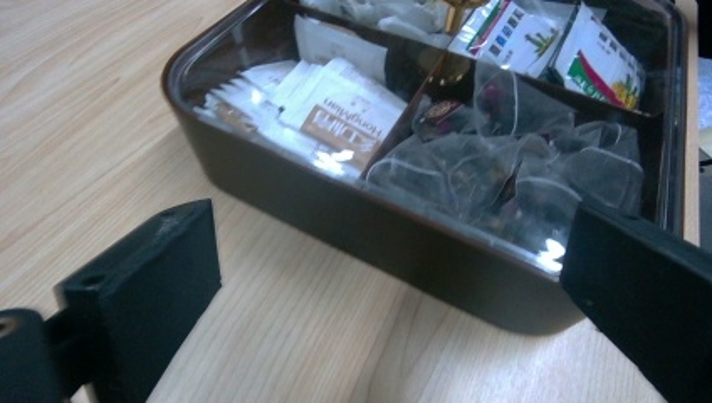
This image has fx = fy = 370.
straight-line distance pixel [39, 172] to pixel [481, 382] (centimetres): 28.7
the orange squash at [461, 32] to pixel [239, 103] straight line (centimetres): not in view
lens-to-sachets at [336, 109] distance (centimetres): 21.4
